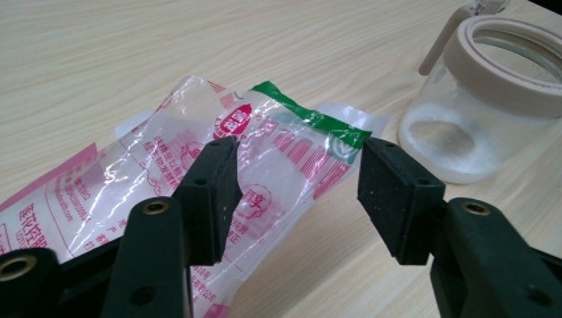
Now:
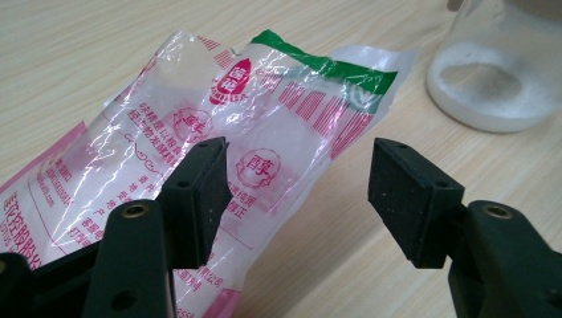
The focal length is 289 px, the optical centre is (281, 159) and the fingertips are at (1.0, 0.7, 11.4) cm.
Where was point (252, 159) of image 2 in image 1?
[247, 193]
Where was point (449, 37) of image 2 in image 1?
[419, 97]
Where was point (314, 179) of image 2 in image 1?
[298, 215]
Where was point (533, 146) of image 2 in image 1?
[480, 197]
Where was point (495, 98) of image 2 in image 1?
[452, 154]
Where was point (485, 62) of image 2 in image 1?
[447, 121]
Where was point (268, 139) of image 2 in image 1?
[261, 177]
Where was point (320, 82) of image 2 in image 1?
[308, 132]
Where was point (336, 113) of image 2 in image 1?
[320, 160]
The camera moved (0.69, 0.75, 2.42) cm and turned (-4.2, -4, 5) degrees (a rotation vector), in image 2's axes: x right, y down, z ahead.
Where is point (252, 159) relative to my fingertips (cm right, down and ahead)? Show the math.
Same point in image 1: (247, 193)
Lens distortion: small
Without the rotation = (247, 193) rotated by (4.2, 4, -5) degrees = (270, 173)
Disparity in x = 270 − 252 = 18 px
Pixels from centre = 270 − 281 = -11 px
Depth = (focal length × move right − pixels from centre × move ahead) / disparity = (289 × 0.69 − (-11) × 2.42) / 18 = (199.41 − (-26.62)) / 18 = 226.03 / 18 = 12.6 cm
Right of the camera = (x − centre x) × depth / focal length = (252 − 281) × 12.6 / 289 = -1.3 cm
Down from the camera = (y − centre y) × depth / focal length = (159 − 159) × 12.6 / 289 = 0.0 cm
Offset = (right, down, depth) − fingertips = (-1.3, 0.0, 12.6) − (1.0, 0.7, 11.4) = (-2.3, -0.7, 1.2) cm
Between the fingers? maybe
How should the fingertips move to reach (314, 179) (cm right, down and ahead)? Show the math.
Same point in image 1: (298, 215)
Lens distortion: small
Without the rotation = (298, 215) rotated by (4.2, 4, -5) degrees = (322, 191)
Disparity in y = 191 − 179 = 12 px
Pixels from centre = 191 − 159 = 32 px
Depth = (focal length × move down − pixels from centre × move ahead) / disparity = (289 × 0.75 − 32 × 2.42) / 12 = (216.75 − 77.44) / 12 = 139.31 / 12 = 11.6 cm
Right of the camera = (x − centre x) × depth / focal length = (314 − 281) × 11.6 / 289 = 1.3 cm
Down from the camera = (y − centre y) × depth / focal length = (179 − 159) × 11.6 / 289 = 0.8 cm
Offset = (right, down, depth) − fingertips = (1.3, 0.8, 11.6) − (1.0, 0.7, 11.4) = (0.3, 0.1, 0.2) cm
Between the fingers? yes
